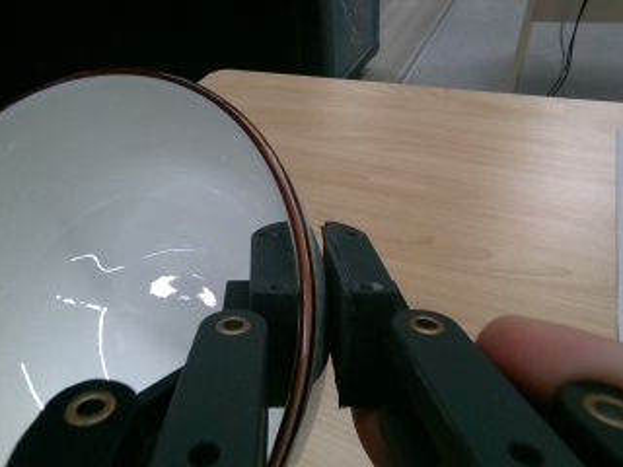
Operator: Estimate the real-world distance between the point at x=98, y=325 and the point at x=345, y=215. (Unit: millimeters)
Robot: Somewhere around 248 mm.
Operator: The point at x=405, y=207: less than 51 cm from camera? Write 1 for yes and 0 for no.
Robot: 1
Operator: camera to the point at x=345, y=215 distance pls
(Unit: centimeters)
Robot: I'd say 37.4 cm.
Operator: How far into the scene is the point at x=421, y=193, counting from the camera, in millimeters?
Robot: The depth is 382 mm.
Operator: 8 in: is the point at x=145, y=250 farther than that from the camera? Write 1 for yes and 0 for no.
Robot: 0
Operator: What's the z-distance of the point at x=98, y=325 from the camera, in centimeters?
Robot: About 15.8 cm.
